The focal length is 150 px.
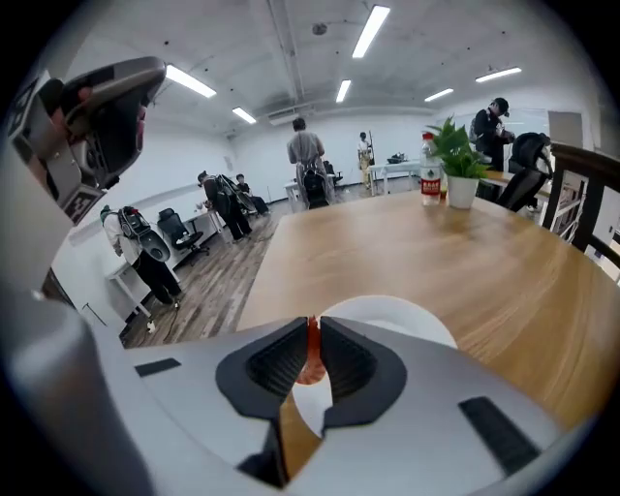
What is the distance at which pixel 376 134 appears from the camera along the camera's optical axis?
4367 mm

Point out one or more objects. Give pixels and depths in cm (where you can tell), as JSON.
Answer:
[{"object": "small orange-red shrimp", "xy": [310, 360]}, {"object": "round white plate", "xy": [406, 315], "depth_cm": 16.5}]

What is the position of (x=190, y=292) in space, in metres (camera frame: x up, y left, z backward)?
(-0.656, 1.754, -1.701)

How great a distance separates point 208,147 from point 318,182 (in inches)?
171.36

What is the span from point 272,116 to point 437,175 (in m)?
5.609

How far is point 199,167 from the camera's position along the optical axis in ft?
10.637

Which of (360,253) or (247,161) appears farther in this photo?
(247,161)

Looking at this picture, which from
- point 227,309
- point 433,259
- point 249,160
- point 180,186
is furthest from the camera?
point 249,160

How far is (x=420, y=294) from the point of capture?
19.4cm

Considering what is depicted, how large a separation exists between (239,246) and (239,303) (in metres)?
1.586

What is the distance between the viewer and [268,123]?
4.308 m

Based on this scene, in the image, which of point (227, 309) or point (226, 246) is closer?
point (227, 309)

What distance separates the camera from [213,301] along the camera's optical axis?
146.7 centimetres

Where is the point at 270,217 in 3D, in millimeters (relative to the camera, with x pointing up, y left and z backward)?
(823, 1173, -4010)

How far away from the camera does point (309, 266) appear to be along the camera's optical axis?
32.8cm

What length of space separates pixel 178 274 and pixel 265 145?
509.3 cm

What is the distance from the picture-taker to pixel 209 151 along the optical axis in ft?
11.818

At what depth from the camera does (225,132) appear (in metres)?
4.037
